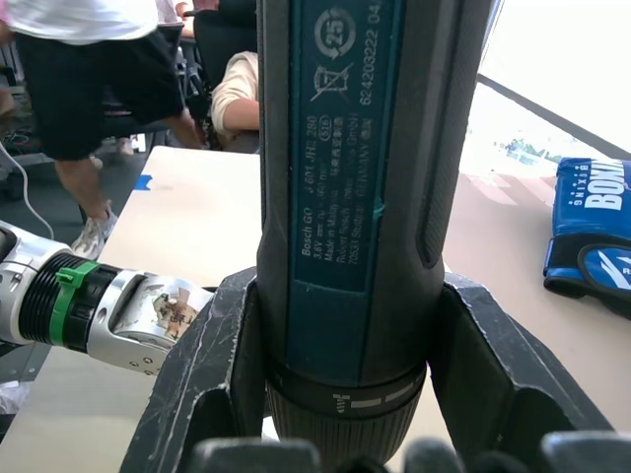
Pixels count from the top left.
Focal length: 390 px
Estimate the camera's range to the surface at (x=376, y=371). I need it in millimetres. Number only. 74
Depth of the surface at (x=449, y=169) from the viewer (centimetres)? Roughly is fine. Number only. 6
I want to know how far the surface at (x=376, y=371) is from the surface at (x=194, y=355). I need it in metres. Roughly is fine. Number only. 0.03
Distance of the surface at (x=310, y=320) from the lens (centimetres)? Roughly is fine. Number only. 7
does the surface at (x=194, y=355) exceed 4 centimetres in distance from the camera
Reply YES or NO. YES.
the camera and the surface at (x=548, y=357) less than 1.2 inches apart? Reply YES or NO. NO.
